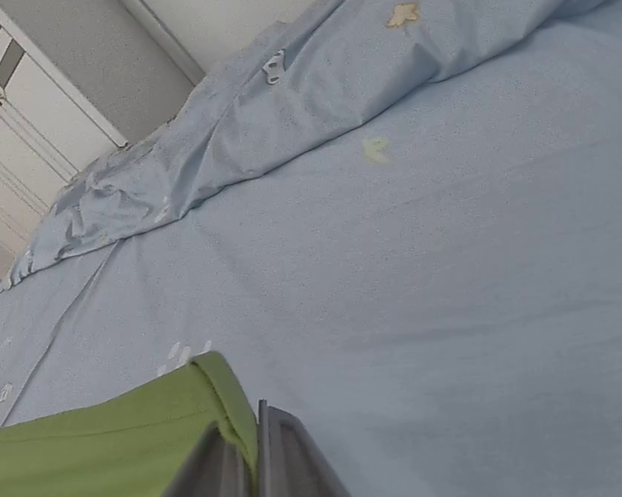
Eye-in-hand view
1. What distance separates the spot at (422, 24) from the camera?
The spot at (422, 24) sits about 0.311 meters away.
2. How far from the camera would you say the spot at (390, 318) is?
0.200 meters.
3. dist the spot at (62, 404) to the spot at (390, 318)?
I get 0.335 meters.
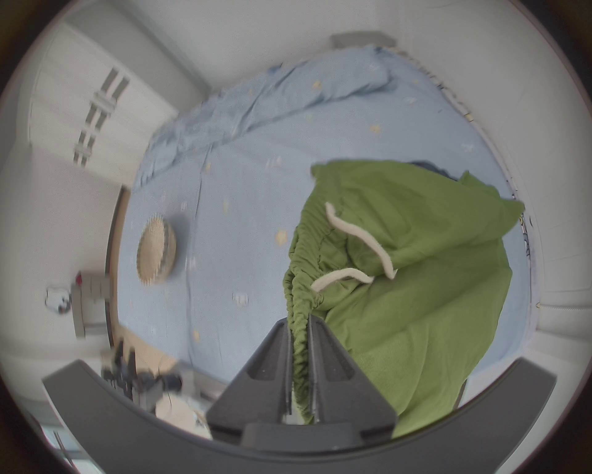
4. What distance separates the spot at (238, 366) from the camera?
The spot at (238, 366) sits about 0.360 meters away.
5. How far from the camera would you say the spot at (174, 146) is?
0.624 meters.
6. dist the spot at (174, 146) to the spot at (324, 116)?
I get 0.737 meters.
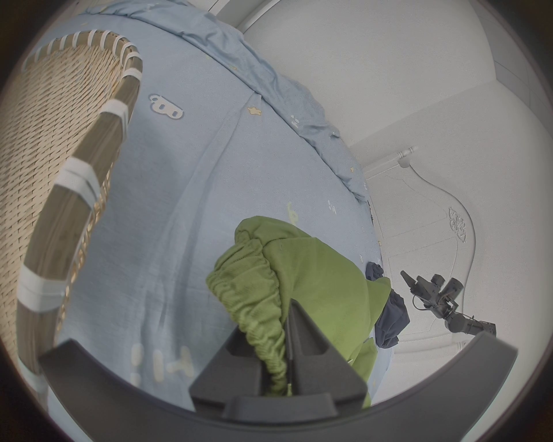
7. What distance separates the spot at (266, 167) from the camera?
The spot at (266, 167) sits about 0.228 meters away.
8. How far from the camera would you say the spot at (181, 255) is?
0.102 meters.
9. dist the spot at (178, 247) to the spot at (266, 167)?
I get 0.174 meters.
